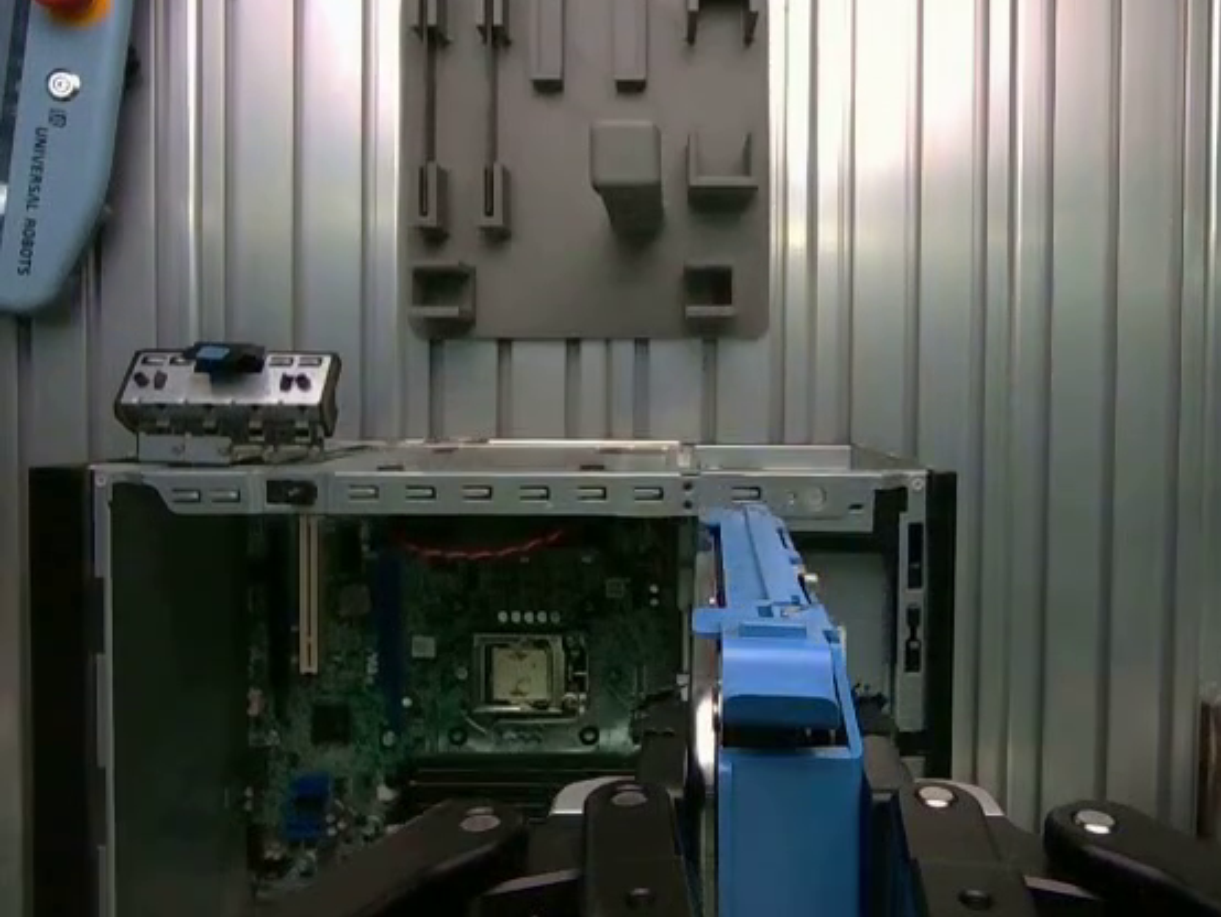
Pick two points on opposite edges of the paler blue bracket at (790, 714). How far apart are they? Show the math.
True span ≈ 2.1 cm
Edges: (721, 721), (853, 709)
Span in pixels = √((853 − 721)² + (721 − 709)²) = 133 px
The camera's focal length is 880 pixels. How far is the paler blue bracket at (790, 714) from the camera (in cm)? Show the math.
Depth = focal length × true span ÷ span in pixels = 880 × 2.1 ÷ 133 = 13.9 cm
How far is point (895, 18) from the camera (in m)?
0.511
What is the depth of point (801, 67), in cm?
51.0
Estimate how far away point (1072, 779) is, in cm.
52.2
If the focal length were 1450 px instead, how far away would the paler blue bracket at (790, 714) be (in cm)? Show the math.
Depth = focal length × true span ÷ span in pixels = 1450 × 2.1 ÷ 133 = 22.9 cm
